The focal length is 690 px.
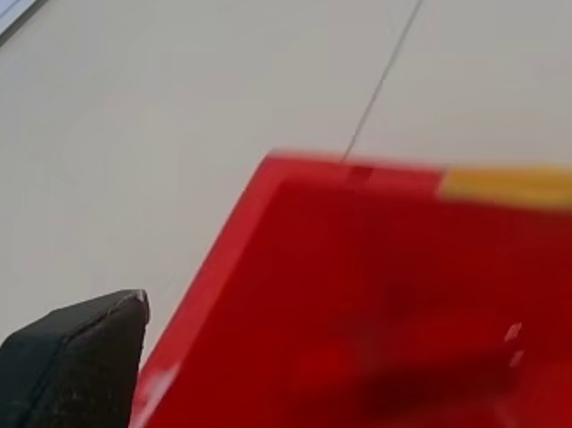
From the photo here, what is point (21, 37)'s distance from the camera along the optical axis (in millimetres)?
472

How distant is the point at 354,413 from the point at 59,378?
14.3 cm

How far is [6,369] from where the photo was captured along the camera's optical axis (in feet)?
0.239

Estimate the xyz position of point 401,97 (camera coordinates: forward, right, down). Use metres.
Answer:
(0.320, 0.054, -0.054)

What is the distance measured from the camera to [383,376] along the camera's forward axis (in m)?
0.197

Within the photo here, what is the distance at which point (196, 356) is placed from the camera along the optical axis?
0.164m

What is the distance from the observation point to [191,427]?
0.537 feet

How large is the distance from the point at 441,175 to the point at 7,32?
404mm

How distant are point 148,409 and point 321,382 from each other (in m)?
0.063

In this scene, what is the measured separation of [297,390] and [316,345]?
14 mm

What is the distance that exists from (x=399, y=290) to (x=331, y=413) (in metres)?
0.042

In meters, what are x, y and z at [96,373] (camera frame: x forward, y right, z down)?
(0.081, -0.022, 0.019)

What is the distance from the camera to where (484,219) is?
170mm

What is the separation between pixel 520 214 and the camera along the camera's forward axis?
16.4cm

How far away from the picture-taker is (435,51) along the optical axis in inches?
13.26

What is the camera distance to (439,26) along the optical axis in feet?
1.144

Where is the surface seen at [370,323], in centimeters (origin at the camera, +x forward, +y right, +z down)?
(20.8, 2.6, 3.4)
